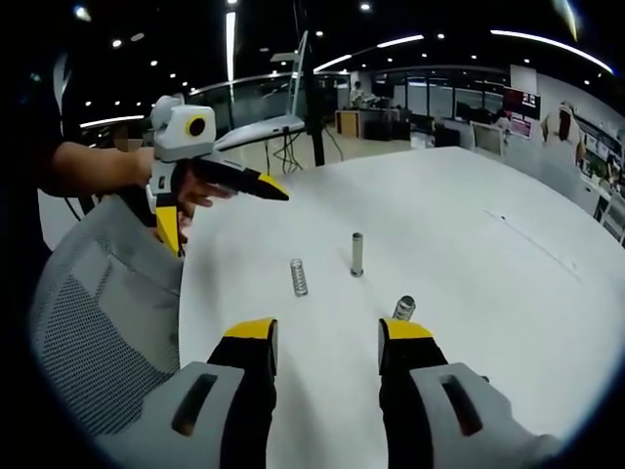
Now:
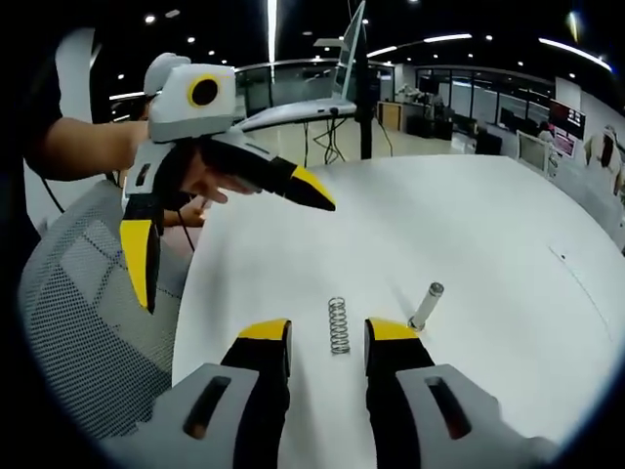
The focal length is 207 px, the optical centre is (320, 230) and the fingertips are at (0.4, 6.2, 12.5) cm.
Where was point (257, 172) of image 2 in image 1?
[234, 180]
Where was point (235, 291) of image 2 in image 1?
[224, 285]
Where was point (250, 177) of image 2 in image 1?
[229, 184]
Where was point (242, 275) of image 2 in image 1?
[229, 269]
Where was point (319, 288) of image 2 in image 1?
[292, 279]
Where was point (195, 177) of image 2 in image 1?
[188, 188]
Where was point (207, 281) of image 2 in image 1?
[200, 278]
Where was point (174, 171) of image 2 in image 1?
[175, 184]
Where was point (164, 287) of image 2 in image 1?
[160, 286]
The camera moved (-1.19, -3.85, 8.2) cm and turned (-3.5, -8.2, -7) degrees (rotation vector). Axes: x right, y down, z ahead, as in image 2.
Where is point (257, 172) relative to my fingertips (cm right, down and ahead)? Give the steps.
Match in image 1: (234, 180)
Lens distortion: too large to triangulate
Estimated depth ≈ 16.8 cm
Right of the camera ≈ -5.5 cm
Down from the camera ≈ -5.0 cm
Offset = (right, down, depth) - fingertips = (-5.5, -5.0, 16.8) - (0.4, 6.2, 12.5) = (-5.9, -11.2, 4.3) cm
Would closing now pinch that exact spot? no
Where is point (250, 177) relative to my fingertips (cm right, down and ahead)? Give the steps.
Match in image 1: (229, 184)
Lens distortion: too large to triangulate
Estimated depth ≈ 17.1 cm
Right of the camera ≈ -6.2 cm
Down from the camera ≈ -4.7 cm
Offset = (right, down, depth) - fingertips = (-6.2, -4.7, 17.1) - (0.4, 6.2, 12.5) = (-6.6, -10.9, 4.6) cm
Would closing now pinch that exact spot? no
